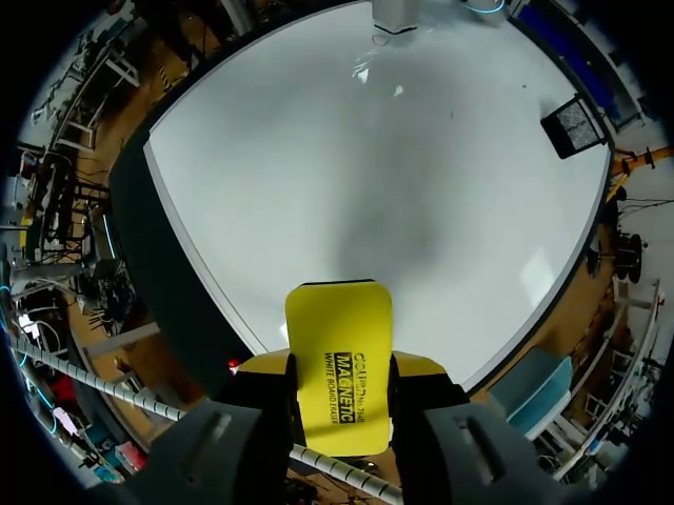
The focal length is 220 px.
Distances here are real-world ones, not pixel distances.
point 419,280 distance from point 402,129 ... 0.159m
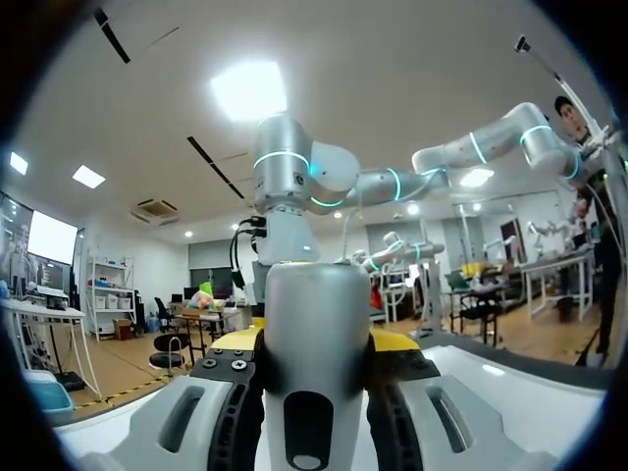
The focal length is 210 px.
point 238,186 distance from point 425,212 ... 4.361m
